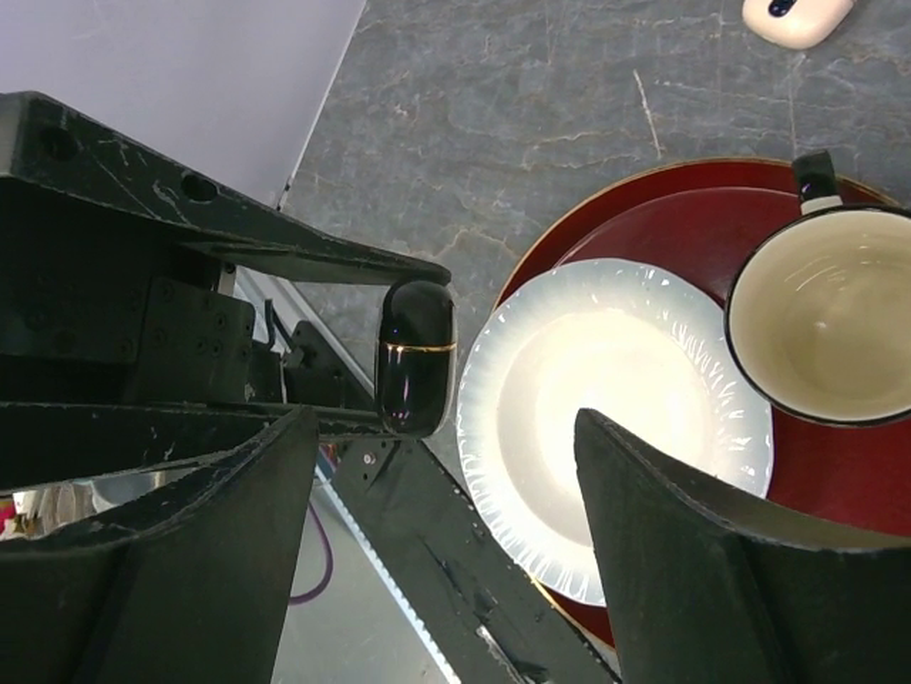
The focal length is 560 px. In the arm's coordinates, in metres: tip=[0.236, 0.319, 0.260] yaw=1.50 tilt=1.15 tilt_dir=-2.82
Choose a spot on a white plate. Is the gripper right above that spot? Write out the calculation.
White plate: at (612, 335)
Where the gripper would land: (703, 418)
Gap right in the picture ≈ -0.054 m
Gap up in the picture ≈ 0.053 m
Picture right, in the arm's axes = (cos(yaw), sin(yaw)) = (cos(1.50), sin(1.50)) = (0.071, 0.997)
Picture up, in the arm's axes = (-sin(yaw), cos(yaw)) = (-0.997, 0.071)
Move = gap right × picture right + gap up × picture up = -0.054 × (0.071, 0.997) + 0.053 × (-0.997, 0.071) = (-0.057, -0.050) m
Target = tip + move = (0.236, 0.319) + (-0.057, -0.050) = (0.179, 0.269) m
Distance to move = √((-0.057)² + (-0.050)²) = 0.076 m
Lined up (within 0.02 m)? 0.076 ≥ 0.02, so no
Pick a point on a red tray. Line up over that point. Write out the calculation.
Red tray: at (691, 220)
Where the gripper would land: (703, 418)
Gap right in the picture ≈ -0.004 m
Gap up in the picture ≈ 0.122 m
Picture right, in the arm's axes = (cos(yaw), sin(yaw)) = (cos(1.50), sin(1.50)) = (0.071, 0.997)
Picture up, in the arm's axes = (-sin(yaw), cos(yaw)) = (-0.997, 0.071)
Move = gap right × picture right + gap up × picture up = -0.004 × (0.071, 0.997) + 0.122 × (-0.997, 0.071) = (-0.122, 0.005) m
Target = tip + move = (0.236, 0.319) + (-0.122, 0.005) = (0.114, 0.324) m
Distance to move = √((-0.122)² + 0.005²) = 0.122 m
Lined up already (within 0.02 m)? 0.122 ≥ 0.02, so no
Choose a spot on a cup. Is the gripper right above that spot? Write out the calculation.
Cup: at (817, 314)
Where the gripper would land: (703, 418)
Gap right in the picture ≈ 0.058 m
Gap up in the picture ≈ 0.053 m
Picture right, in the arm's axes = (cos(yaw), sin(yaw)) = (cos(1.50), sin(1.50)) = (0.071, 0.997)
Picture up, in the arm's axes = (-sin(yaw), cos(yaw)) = (-0.997, 0.071)
Move = gap right × picture right + gap up × picture up = 0.058 × (0.071, 0.997) + 0.053 × (-0.997, 0.071) = (-0.049, 0.062) m
Target = tip + move = (0.236, 0.319) + (-0.049, 0.062) = (0.187, 0.381) m
Distance to move = √((-0.049)² + 0.062²) = 0.079 m
Lined up (within 0.02 m)? 0.079 ≥ 0.02, so no
